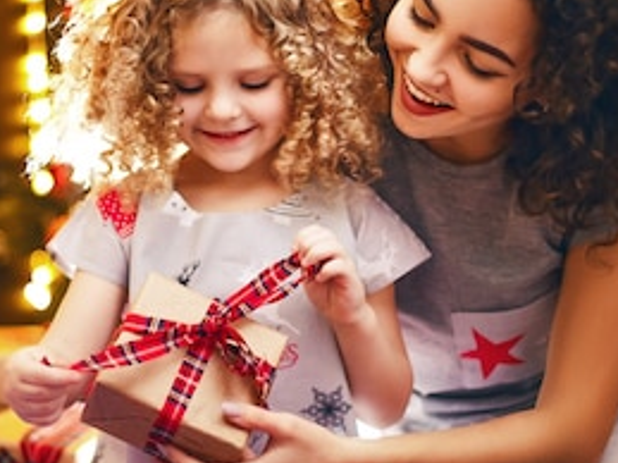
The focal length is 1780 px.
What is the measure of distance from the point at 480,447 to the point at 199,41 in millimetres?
523

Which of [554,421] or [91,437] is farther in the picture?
[91,437]

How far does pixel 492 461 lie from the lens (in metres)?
1.91

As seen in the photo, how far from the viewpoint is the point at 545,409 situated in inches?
76.0

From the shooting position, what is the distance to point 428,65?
1.87 m

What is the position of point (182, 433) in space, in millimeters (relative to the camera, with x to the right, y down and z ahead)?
(-125, 200, 1762)

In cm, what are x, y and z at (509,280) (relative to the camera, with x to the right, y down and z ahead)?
(23, 6, 204)

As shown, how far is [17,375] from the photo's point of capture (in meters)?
1.82

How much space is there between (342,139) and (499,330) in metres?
0.31

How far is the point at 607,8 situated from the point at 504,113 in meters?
0.15

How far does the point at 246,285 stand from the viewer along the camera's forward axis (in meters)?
1.86

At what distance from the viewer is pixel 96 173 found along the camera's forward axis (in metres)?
2.04

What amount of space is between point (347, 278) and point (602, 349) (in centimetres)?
32

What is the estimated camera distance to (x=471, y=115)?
1896 mm

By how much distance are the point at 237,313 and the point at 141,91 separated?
0.28 meters

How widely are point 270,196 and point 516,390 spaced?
15.2 inches

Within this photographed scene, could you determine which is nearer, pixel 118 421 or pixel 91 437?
pixel 118 421

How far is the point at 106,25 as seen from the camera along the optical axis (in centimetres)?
201

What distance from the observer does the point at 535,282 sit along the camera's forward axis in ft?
6.72

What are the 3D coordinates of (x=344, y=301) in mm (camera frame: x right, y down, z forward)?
(36, 72, 1815)
